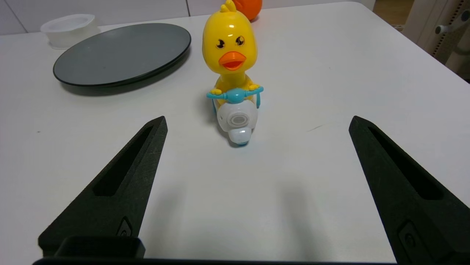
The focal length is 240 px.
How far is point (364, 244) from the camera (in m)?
0.160
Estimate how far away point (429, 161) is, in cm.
21.0
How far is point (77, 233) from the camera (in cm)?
6.6
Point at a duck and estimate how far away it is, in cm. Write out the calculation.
Pixel: (229, 41)
Edges: (202, 50), (255, 43)
Span in the image = √((255 - 202)² + (50 - 43)²) = 53 px
Actual span ≈ 4.6 cm
Depth = focal length · actual span / span in the image = 240 · 4.6 / 53 = 20.8 cm
